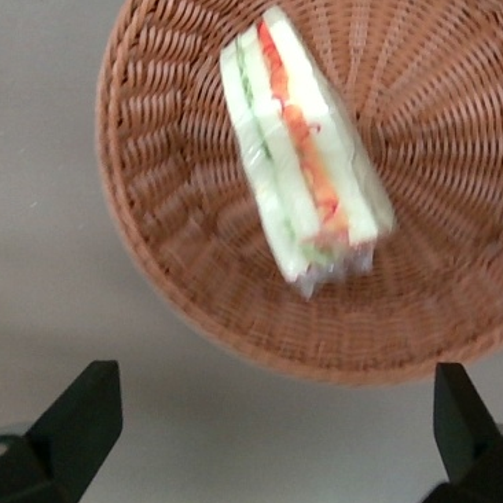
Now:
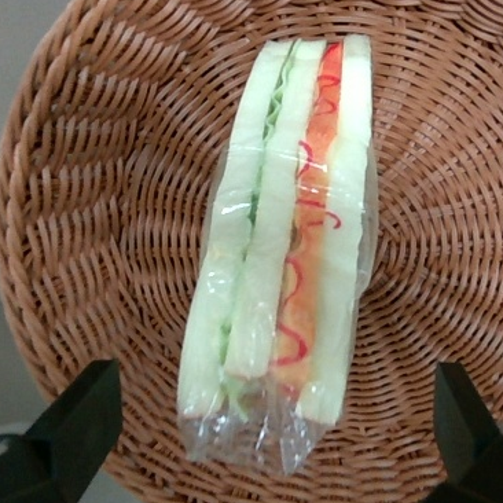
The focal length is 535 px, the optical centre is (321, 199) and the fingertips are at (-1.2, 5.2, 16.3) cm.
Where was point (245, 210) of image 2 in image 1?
[262, 155]
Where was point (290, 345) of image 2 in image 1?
[327, 208]
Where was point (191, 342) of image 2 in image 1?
[273, 240]
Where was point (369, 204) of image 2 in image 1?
[331, 105]
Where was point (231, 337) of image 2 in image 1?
[293, 224]
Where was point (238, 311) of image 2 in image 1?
[289, 209]
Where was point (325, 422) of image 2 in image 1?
[369, 238]
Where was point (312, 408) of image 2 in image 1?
[359, 234]
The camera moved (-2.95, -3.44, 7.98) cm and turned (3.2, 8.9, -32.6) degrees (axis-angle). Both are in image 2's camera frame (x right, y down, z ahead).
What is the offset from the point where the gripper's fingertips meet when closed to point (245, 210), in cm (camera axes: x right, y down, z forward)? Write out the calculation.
Match in image 1: (262, 155)
Lens distortion: small
Without the rotation = (262, 155) rotated by (-3.2, -8.9, 32.6) degrees = (207, 134)
Parallax in y = 134 − 210 = -76 px
Pixels from centre = 134 − 199 = -65 px
Depth = (focal length × move down − pixels from centre × move ahead) ÷ parallax = (535 × (-3.44) − (-65) × 7.98) ÷ (-76) = (-1840.4 − (-518.7)) ÷ (-76) = -1321.7 ÷ (-76) = 17.4 cm
Right of the camera = (x − centre x) × depth ÷ focal length = (245 − 321) × 17.4 ÷ 535 = -2.5 cm
Down from the camera = (y − centre y) × depth ÷ focal length = (210 − 199) × 17.4 ÷ 535 = 0.4 cm
Offset = (right, down, depth) − fingertips = (-2.5, 0.4, 17.4) − (-1.2, 5.2, 16.3) = (-1.3, -4.8, 1.1) cm
Would the fingertips close on that exact spot? no
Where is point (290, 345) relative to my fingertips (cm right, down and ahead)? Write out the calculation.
Match in image 1: (327, 208)
Lens distortion: small
Without the rotation = (327, 208) rotated by (-3.2, -8.9, 32.6) degrees = (233, 215)
Parallax in y = 215 − 345 = -130 px
Pixels from centre = 215 − 199 = 16 px
Depth = (focal length × move down − pixels from centre × move ahead) ÷ parallax = (535 × (-3.44) − 16 × 7.98) ÷ (-130) = (-1840.4 − 127.68) ÷ (-130) = -1968.08 ÷ (-130) = 15.1 cm
Right of the camera = (x − centre x) × depth ÷ focal length = (290 − 321) × 15.1 ÷ 535 = -0.9 cm
Down from the camera = (y − centre y) × depth ÷ focal length = (345 − 199) × 15.1 ÷ 535 = 4.1 cm
Offset = (right, down, depth) − fingertips = (-0.9, 4.1, 15.1) − (-1.2, 5.2, 16.3) = (0.3, -1.1, -1.2) cm
Would the fingertips close on that exact spot? maybe
